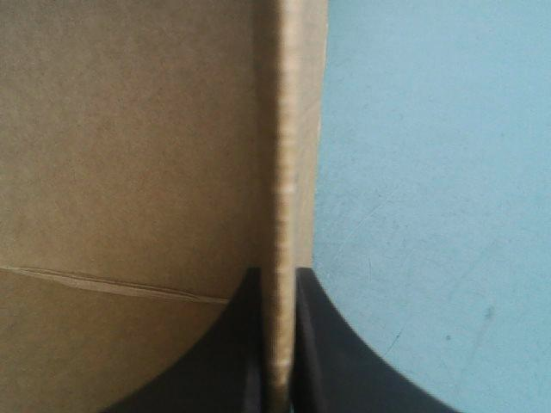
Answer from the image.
Query: Is the surface at x=535, y=245 at less than 0.15 meters from the camera?
Result: no
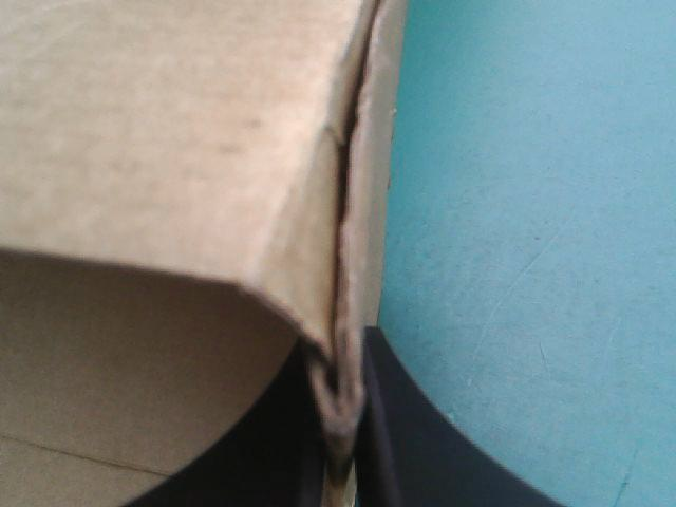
Query: Is the surface at x=651, y=430 at less than 0.08 meters from the camera?
Result: no
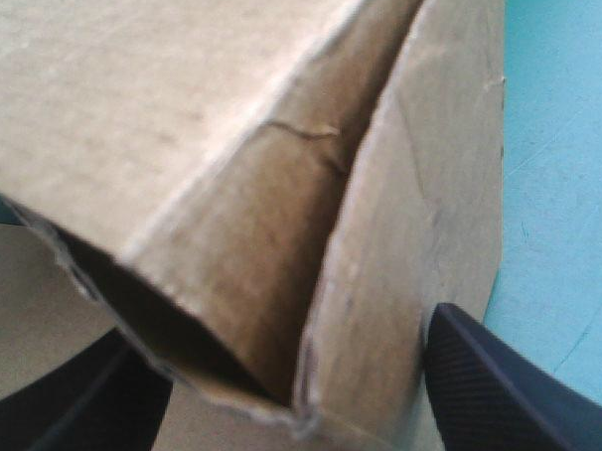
Query: Is the surface at x=100, y=439 at less than 0.04 meters from the camera?
Result: no
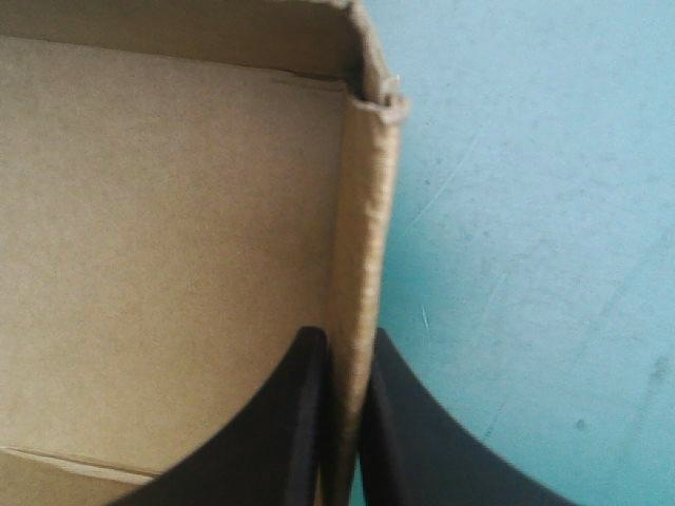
Query: Is the surface at x=532, y=410 at less than 0.5 meters from the camera?
Result: yes
